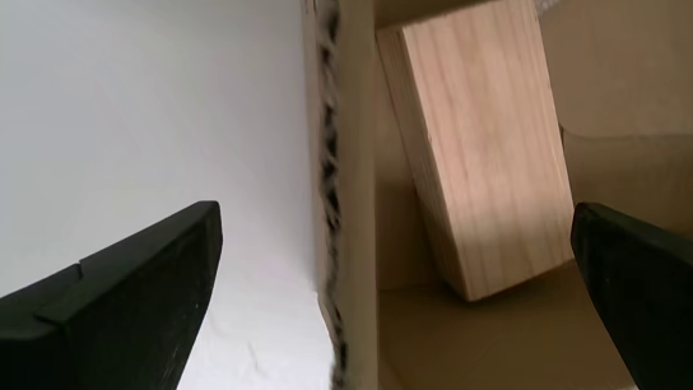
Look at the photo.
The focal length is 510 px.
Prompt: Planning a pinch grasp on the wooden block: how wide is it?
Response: 6.4 cm.

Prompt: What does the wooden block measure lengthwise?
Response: 11.7 cm.

